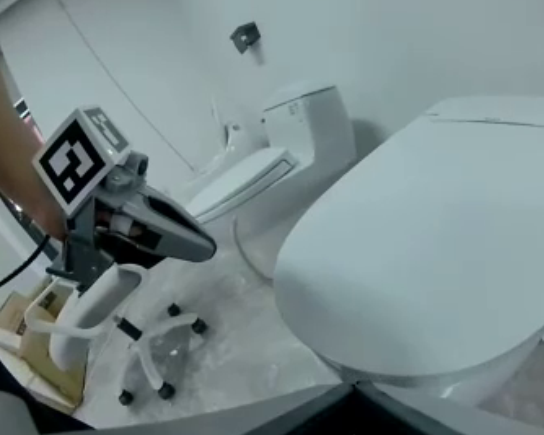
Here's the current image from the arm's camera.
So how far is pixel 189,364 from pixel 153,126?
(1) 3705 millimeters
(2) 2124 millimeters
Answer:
(2)
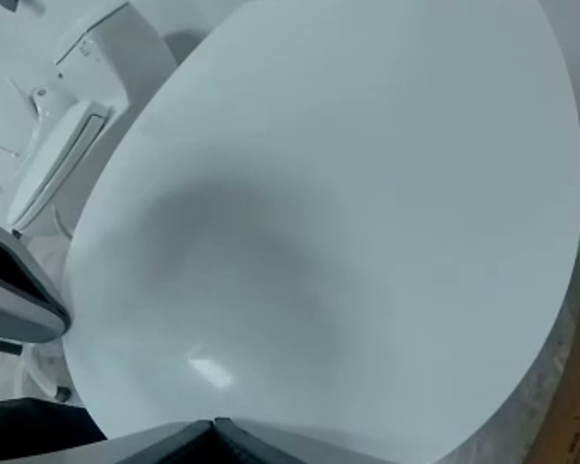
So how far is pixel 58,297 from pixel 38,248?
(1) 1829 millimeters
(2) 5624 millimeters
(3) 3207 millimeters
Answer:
(1)
